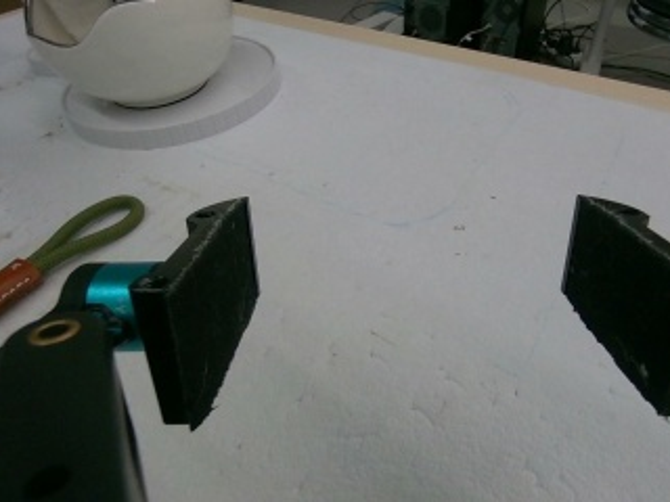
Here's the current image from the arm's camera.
- farther-by pixel (x=181, y=170) vs pixel (x=463, y=298): 9.7 cm
- camera depth of pixel (x=518, y=241): 23.1 cm
- distance camera to pixel (x=229, y=212): 10.8 cm
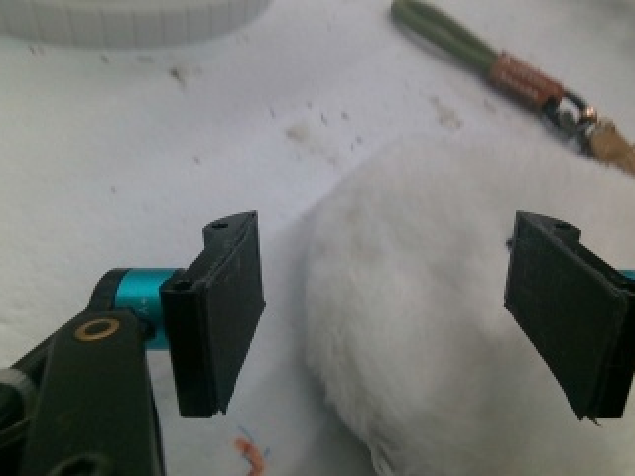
- camera depth of pixel (x=469, y=102): 21.9 cm
- distance camera to pixel (x=201, y=131): 16.1 cm
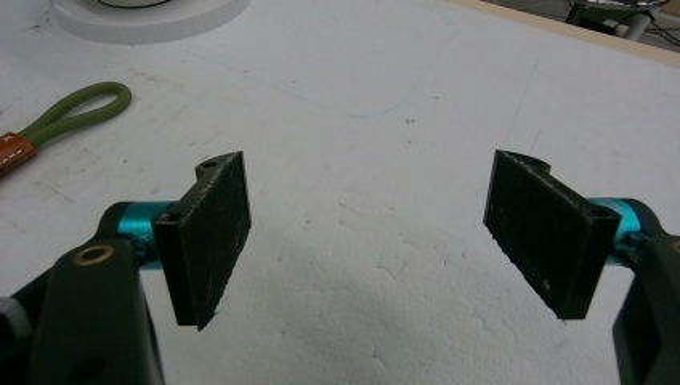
- camera depth of pixel (x=584, y=222): 7.1 cm
- distance camera to pixel (x=480, y=289): 15.5 cm
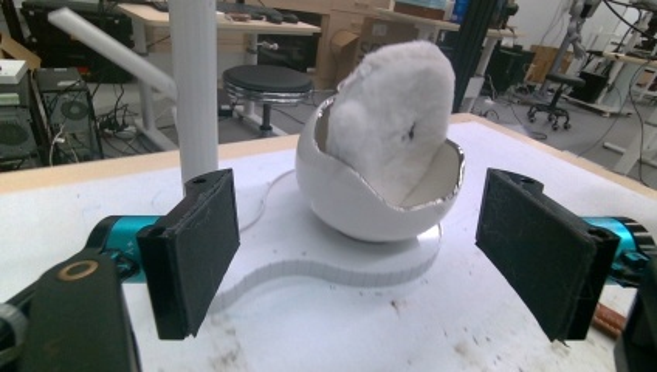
- camera depth of pixel (x=442, y=106): 26.0 cm
- distance camera to pixel (x=555, y=25): 377.4 cm
